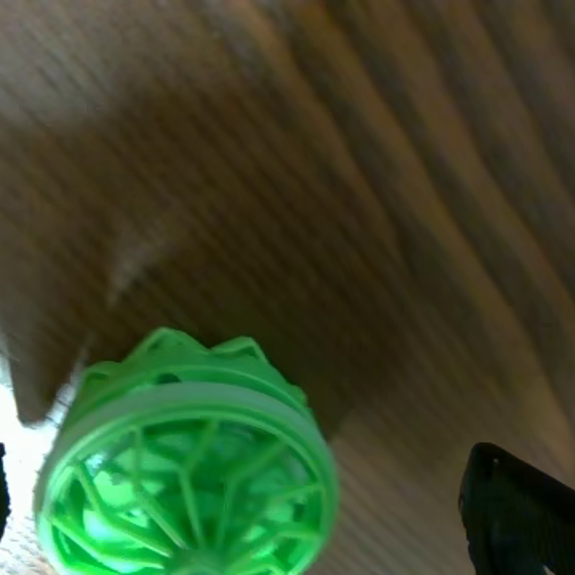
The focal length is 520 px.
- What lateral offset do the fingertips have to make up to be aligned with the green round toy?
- left 0.6cm
